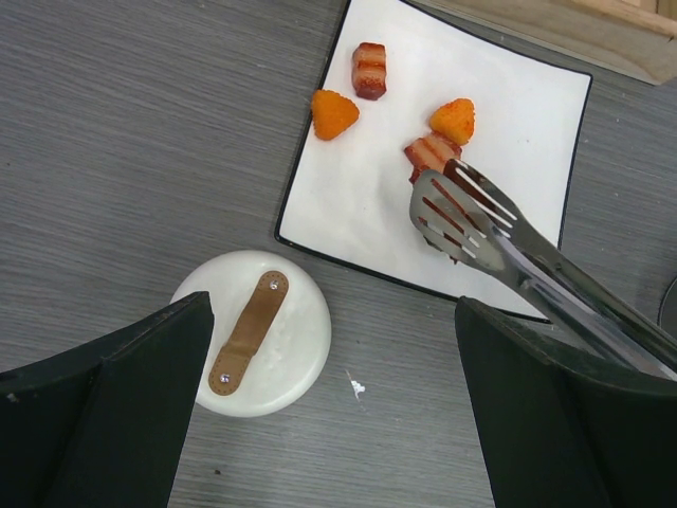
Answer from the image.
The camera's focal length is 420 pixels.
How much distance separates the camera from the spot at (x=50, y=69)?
27.8 centimetres

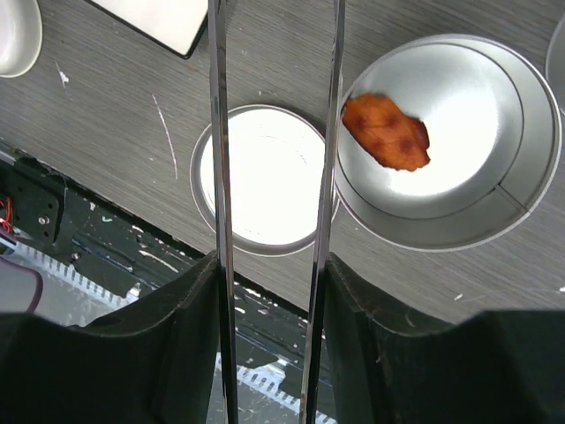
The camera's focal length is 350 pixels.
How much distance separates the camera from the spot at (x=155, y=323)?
6.9 centimetres

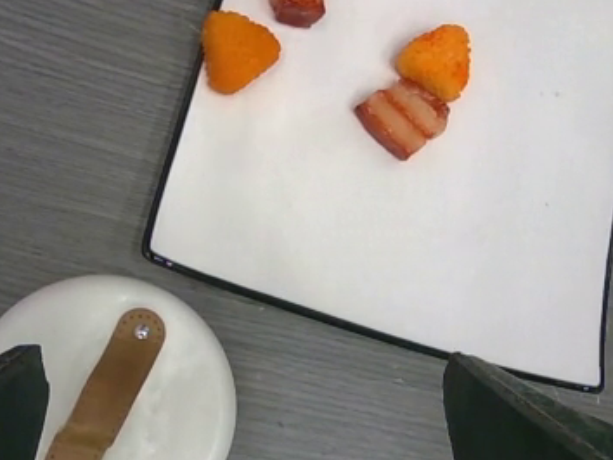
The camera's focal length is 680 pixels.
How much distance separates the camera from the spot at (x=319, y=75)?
31.7 centimetres

